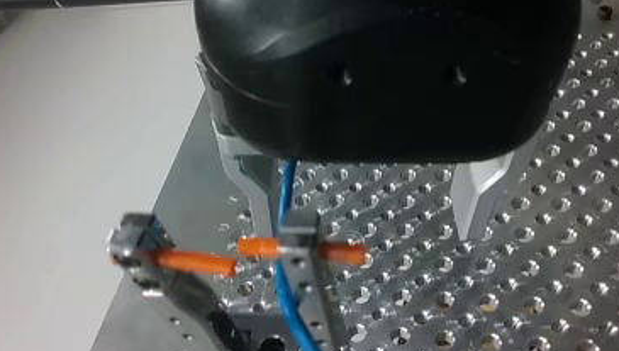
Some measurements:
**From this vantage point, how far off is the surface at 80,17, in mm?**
About 1975 mm from the camera.

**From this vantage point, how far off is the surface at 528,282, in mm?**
About 243 mm from the camera.

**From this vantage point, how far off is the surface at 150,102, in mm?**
About 1573 mm from the camera.

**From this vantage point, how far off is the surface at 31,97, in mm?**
About 1698 mm from the camera.

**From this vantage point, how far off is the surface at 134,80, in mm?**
About 1659 mm from the camera.

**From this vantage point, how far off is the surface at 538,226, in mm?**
About 263 mm from the camera.

